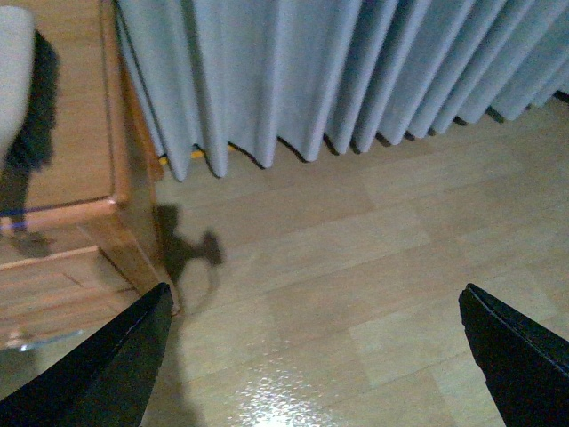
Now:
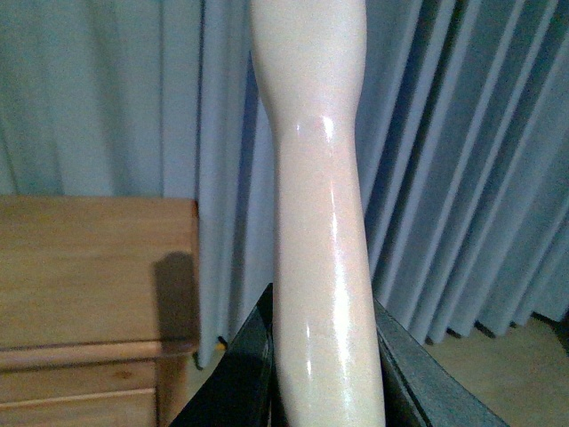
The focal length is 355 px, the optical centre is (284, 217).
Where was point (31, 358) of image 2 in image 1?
out of view
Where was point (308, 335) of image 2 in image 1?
moved
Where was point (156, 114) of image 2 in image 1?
out of view
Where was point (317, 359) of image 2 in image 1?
moved
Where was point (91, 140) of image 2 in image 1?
out of view
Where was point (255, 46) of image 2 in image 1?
out of view
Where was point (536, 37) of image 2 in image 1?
out of view
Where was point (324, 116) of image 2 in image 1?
out of view
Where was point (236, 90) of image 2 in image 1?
out of view
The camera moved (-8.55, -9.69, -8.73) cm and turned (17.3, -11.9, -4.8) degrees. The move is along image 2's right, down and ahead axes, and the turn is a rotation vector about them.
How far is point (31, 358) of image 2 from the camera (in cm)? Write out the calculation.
Same point in image 1: out of view, so can't triangulate
Depth ~ 40.7 cm
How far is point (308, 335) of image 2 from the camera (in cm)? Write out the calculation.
Same point in image 1: it moved, so can't triangulate
Depth ~ 7.2 cm
